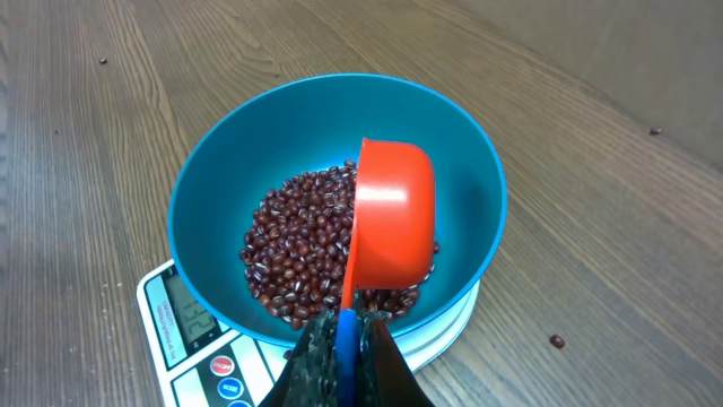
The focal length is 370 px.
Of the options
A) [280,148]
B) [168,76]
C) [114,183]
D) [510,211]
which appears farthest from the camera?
[168,76]

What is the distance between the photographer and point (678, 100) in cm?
30.2

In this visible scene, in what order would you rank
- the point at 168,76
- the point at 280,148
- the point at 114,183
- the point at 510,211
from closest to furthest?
1. the point at 280,148
2. the point at 510,211
3. the point at 114,183
4. the point at 168,76

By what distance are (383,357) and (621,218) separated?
287 millimetres

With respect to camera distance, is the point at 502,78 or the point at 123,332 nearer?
the point at 123,332

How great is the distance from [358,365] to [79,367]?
25.7cm

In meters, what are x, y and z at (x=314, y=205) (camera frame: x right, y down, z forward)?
(-0.028, 0.002, 0.234)

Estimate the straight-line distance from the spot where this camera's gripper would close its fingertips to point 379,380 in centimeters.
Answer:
3.3

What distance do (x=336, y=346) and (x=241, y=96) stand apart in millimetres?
368

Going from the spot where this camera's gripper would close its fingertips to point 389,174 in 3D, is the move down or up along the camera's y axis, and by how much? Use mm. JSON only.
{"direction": "up", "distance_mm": 45}

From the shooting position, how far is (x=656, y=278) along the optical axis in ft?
0.82

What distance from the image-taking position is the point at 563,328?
23.5 centimetres

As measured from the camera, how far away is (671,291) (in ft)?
0.80

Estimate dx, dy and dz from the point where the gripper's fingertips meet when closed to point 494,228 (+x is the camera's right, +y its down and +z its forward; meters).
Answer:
(0.061, -0.023, 0.070)

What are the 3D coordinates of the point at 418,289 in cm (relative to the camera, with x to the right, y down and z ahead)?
(3.4, 4.9, 20.6)

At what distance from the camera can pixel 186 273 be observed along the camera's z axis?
0.16 meters

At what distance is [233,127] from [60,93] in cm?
34.2

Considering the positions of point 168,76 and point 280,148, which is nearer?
point 280,148

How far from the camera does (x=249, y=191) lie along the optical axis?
9.46 inches

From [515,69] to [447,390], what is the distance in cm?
32.8

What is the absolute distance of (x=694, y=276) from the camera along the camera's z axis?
24.9 centimetres

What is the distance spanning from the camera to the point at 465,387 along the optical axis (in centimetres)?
21.9

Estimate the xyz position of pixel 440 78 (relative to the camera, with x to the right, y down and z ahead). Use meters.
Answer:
(0.086, -0.131, 0.389)

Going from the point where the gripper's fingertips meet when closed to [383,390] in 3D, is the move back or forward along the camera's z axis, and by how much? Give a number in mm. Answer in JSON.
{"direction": "back", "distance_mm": 36}

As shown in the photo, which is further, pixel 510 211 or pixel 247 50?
pixel 247 50

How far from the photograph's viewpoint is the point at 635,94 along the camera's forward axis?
0.33 meters

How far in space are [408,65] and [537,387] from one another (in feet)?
1.08
